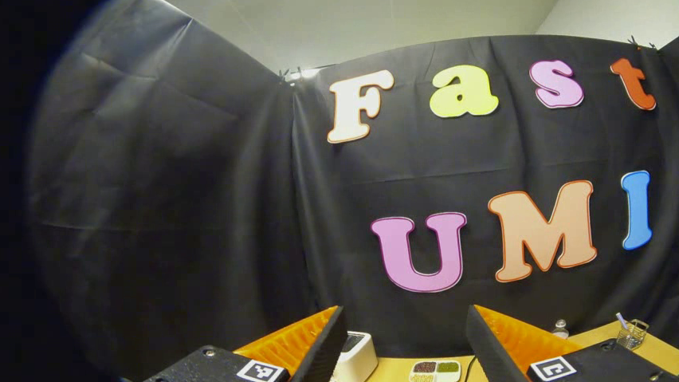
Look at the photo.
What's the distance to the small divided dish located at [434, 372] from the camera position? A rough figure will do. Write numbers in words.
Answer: Twenty-one inches.
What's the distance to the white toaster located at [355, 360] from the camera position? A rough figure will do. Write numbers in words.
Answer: Twenty-one inches.
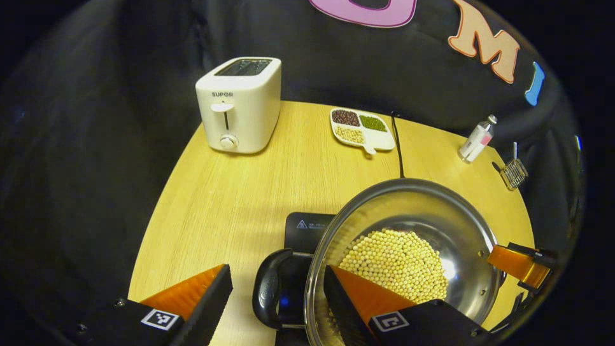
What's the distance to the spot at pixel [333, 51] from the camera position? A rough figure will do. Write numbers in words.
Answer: Sixteen inches.
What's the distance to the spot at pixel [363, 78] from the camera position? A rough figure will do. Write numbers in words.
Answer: Seventeen inches.
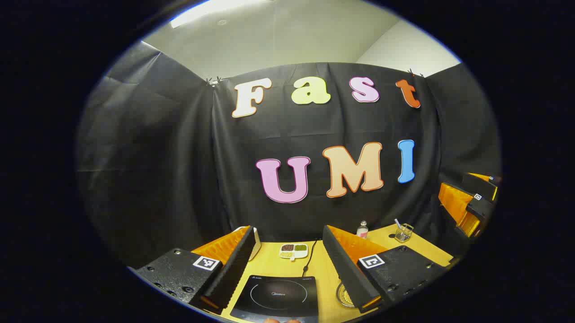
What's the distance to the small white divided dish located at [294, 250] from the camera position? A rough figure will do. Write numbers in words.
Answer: Twenty-five inches.
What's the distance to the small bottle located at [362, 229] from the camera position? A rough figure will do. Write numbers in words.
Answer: Twenty-three inches.
